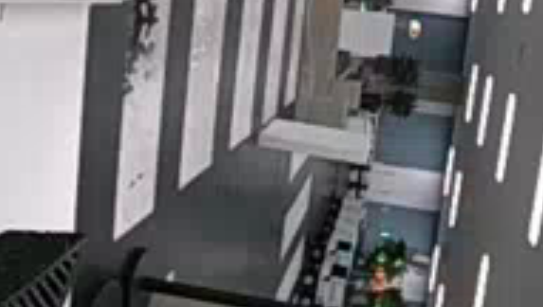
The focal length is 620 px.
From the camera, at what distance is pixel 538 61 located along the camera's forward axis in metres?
7.001

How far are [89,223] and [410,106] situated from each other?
40.373ft

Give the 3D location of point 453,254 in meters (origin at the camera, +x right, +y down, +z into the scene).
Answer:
(3.398, 1.856, 11.599)

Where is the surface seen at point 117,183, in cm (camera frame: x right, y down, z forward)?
(-62.1, 11.4, 258.3)

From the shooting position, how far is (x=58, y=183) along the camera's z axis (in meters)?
0.643

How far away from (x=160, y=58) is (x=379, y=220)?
12.512 meters

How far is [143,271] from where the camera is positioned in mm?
2996

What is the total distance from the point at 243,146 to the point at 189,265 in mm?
1120

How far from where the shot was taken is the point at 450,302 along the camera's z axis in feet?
36.348

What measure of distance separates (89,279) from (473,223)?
8399 millimetres

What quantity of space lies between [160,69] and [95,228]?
76.8 centimetres

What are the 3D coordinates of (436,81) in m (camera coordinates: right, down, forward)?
(3.802, -1.679, 13.931)

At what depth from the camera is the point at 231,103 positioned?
4103 mm

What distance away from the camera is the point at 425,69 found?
1392.6 centimetres

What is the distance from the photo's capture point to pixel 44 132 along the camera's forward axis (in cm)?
60.1

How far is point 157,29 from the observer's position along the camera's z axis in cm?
269.4

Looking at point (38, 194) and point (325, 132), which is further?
point (325, 132)

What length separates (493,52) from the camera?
398.13 inches

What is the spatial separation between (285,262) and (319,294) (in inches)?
77.64
